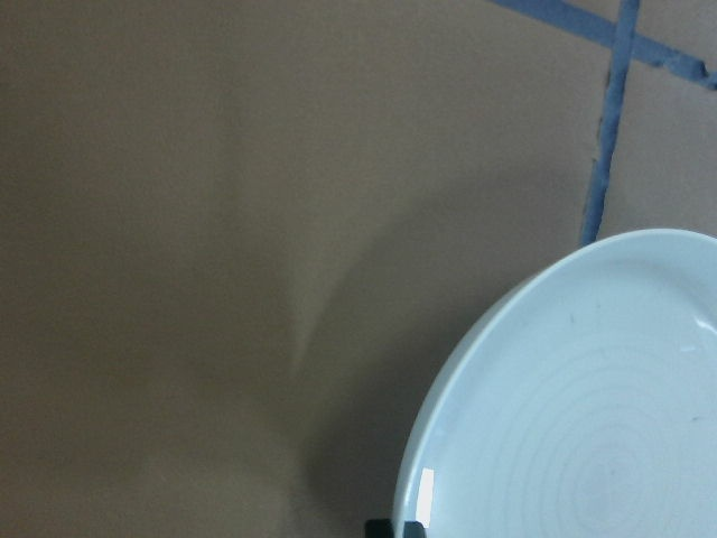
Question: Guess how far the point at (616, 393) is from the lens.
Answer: approximately 195 mm

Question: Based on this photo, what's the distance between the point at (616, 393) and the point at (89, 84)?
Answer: approximately 209 mm

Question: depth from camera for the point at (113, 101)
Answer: approximately 161 mm

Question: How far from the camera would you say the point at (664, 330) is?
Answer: approximately 200 mm

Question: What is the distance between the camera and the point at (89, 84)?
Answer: approximately 159 mm

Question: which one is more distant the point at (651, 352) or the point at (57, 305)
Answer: the point at (651, 352)

